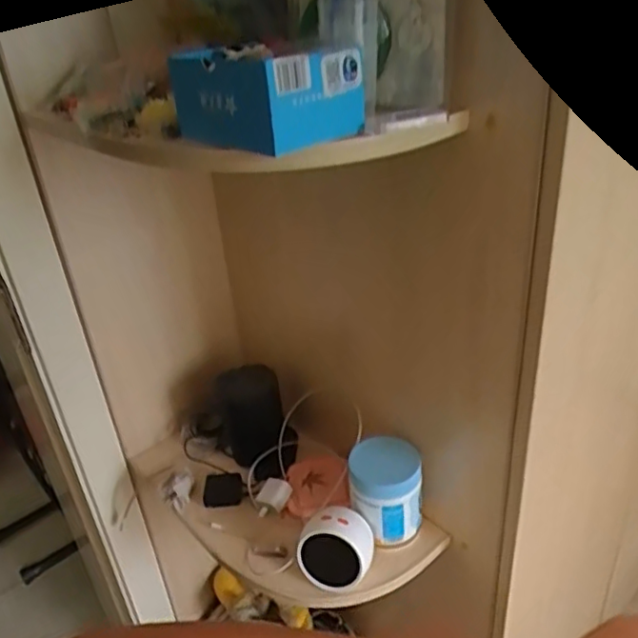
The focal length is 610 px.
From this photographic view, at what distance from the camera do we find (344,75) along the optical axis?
0.494m

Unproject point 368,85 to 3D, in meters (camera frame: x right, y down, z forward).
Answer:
(0.044, -0.210, 0.546)

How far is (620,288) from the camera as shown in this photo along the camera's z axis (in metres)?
0.715

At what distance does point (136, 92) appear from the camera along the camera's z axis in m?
0.663

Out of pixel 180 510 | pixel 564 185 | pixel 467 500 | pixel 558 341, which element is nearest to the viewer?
pixel 564 185

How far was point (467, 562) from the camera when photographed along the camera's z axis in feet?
2.805

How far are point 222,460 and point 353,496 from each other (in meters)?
0.283

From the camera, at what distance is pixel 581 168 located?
552 mm

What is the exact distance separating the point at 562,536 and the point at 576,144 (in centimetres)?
60.2

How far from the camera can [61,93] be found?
2.406ft

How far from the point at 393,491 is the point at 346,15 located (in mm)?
551

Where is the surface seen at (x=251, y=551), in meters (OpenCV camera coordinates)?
(-0.095, 0.331, 0.864)

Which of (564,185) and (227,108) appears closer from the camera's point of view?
(227,108)

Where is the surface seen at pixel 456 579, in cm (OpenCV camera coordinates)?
(19.4, 36.7, 85.6)

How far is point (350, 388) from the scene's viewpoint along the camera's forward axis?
3.084 ft

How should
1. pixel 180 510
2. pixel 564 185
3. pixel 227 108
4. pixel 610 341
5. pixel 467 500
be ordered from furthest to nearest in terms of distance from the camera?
pixel 180 510 → pixel 467 500 → pixel 610 341 → pixel 564 185 → pixel 227 108

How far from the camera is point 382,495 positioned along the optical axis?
780 mm

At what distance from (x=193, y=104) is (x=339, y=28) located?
0.487 ft

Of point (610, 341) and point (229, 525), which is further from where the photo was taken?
point (229, 525)

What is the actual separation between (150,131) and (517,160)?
0.350m

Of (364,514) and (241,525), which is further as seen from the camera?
(241,525)

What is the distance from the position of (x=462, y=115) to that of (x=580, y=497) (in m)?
0.595

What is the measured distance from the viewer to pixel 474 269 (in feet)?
2.129
